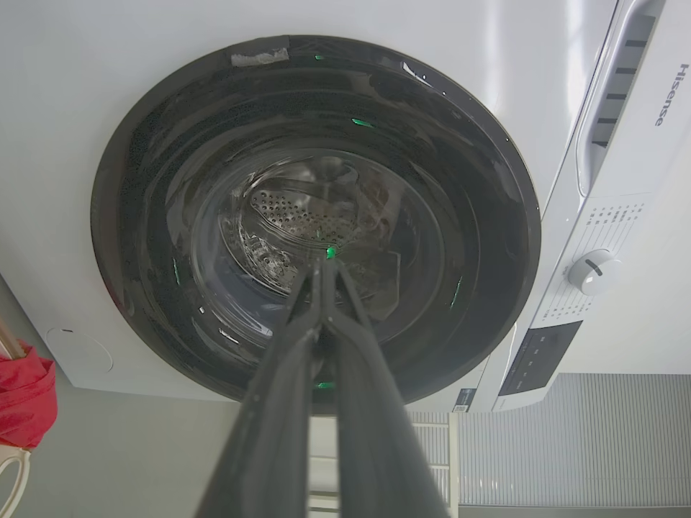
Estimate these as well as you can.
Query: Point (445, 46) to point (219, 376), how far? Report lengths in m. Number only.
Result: 0.473
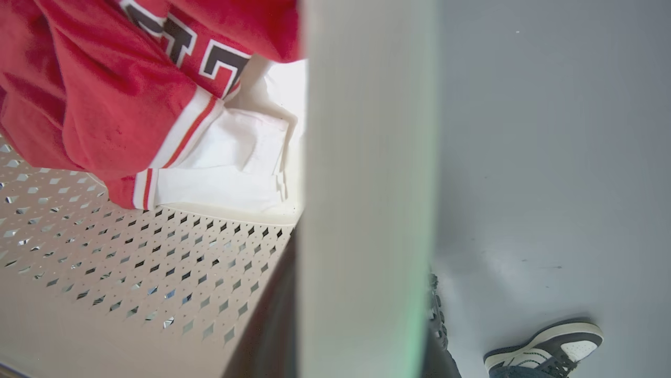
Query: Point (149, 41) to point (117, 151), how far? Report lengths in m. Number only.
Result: 0.090
